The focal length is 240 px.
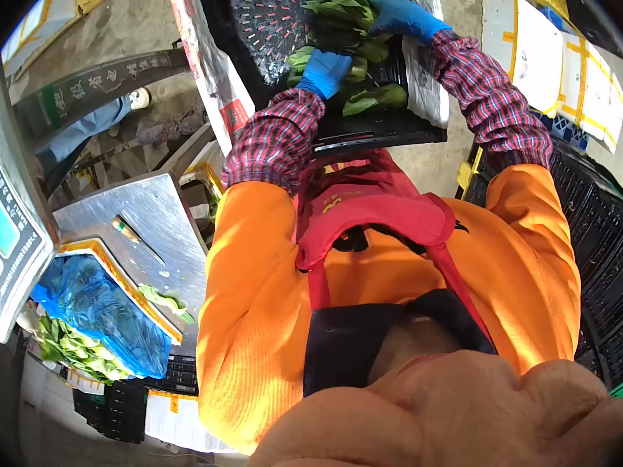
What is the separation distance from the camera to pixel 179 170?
1.419ft

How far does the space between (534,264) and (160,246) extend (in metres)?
0.699

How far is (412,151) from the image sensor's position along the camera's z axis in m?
1.244

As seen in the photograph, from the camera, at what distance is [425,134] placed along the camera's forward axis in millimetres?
371

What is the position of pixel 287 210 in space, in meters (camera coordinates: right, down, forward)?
(-0.026, -0.025, 0.259)

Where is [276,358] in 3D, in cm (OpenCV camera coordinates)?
(-2.4, 8.4, 14.6)

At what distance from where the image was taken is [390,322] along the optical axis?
0.535 ft

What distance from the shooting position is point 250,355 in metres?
0.141

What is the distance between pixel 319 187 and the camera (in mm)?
490

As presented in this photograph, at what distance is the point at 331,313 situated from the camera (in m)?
0.169

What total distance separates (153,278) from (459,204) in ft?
2.546

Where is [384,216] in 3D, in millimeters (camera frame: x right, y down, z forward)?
(83, -19, 262)

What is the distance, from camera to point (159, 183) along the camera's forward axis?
40.2 cm

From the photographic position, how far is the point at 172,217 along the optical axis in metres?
0.463

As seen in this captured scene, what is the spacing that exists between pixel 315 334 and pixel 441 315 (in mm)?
100
